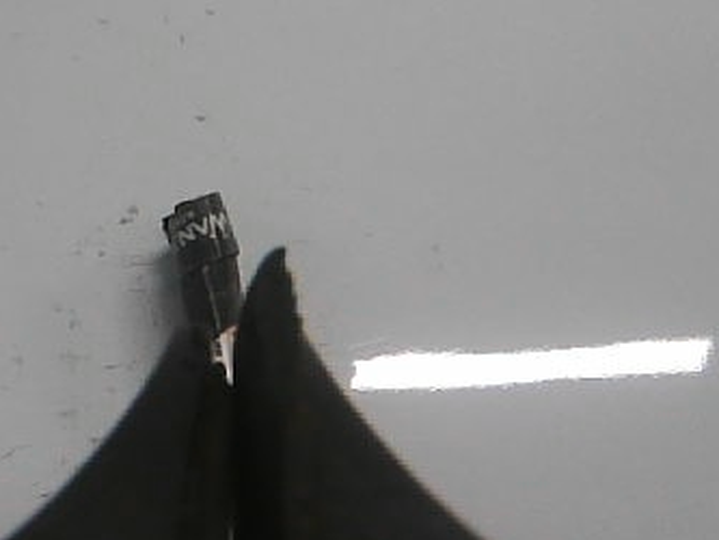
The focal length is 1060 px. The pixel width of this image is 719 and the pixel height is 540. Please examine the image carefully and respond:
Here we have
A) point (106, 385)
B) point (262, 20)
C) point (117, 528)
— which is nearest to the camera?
point (117, 528)

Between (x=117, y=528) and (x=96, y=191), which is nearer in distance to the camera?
(x=117, y=528)

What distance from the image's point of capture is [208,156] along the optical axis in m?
0.354

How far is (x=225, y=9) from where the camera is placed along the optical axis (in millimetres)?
361

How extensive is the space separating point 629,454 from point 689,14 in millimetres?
149

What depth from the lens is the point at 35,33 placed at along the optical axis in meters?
0.355

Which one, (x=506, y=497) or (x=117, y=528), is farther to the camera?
(x=506, y=497)

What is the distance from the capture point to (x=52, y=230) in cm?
34.6

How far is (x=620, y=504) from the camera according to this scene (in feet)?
1.139

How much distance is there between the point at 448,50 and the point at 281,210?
80 mm

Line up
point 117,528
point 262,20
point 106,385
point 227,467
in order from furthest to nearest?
point 262,20
point 106,385
point 227,467
point 117,528

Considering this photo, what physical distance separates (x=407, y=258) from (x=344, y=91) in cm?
6.1

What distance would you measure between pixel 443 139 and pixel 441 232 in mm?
32

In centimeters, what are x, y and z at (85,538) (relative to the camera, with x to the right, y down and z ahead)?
(-2.0, 1.9, 7.7)

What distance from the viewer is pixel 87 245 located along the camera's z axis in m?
0.346

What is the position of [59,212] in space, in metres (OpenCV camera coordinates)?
(-0.100, -0.019, 0.347)

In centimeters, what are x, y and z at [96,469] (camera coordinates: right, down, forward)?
(-2.2, 1.7, 9.0)

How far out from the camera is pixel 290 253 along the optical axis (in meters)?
0.351

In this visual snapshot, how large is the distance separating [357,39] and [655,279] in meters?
0.125

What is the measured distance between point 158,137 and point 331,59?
6.5 centimetres

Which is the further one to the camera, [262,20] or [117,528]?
[262,20]

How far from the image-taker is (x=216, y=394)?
11.4 centimetres

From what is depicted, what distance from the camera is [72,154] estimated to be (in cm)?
35.0
